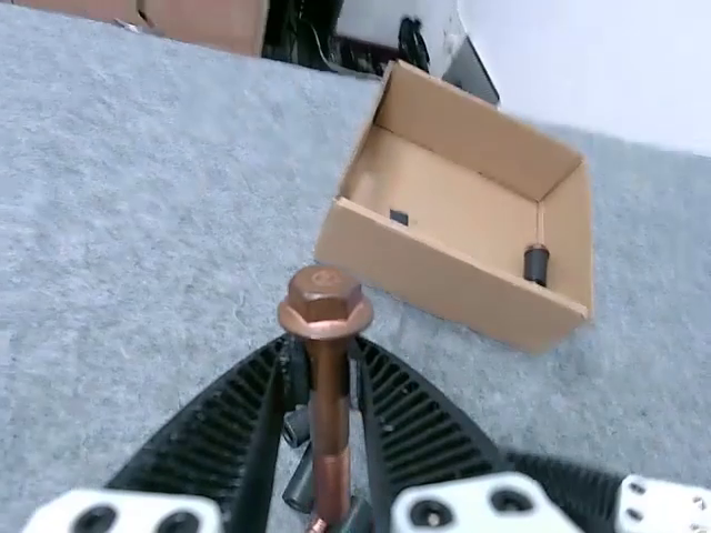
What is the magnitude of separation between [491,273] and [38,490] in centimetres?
27.6

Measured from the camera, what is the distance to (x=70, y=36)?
44.6 cm

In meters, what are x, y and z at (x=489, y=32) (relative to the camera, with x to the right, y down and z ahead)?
(0.330, -0.514, 1.142)

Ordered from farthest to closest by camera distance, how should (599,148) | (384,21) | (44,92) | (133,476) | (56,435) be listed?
(384,21), (599,148), (44,92), (56,435), (133,476)

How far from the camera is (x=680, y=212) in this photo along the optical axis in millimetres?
486

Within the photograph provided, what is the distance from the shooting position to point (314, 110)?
0.451m

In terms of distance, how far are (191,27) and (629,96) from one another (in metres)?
0.801

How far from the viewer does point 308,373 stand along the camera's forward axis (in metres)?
0.121

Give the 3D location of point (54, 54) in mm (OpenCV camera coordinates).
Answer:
(-243, -175, 429)

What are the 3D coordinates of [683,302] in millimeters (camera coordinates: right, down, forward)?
(286, 35, 425)

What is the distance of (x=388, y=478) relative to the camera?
8.1cm

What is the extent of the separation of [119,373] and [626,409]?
0.332 metres

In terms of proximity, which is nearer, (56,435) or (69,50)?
(56,435)

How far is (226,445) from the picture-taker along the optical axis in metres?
0.089

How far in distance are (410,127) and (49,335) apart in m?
0.317

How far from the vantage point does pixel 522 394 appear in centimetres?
33.5

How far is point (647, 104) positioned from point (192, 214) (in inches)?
28.77

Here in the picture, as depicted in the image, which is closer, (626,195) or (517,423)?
(517,423)

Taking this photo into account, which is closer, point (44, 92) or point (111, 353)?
point (111, 353)

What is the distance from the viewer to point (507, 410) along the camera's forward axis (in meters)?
0.326

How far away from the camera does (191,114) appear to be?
1.377 ft

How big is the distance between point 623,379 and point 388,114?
27.8cm

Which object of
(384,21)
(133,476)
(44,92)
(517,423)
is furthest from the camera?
(384,21)
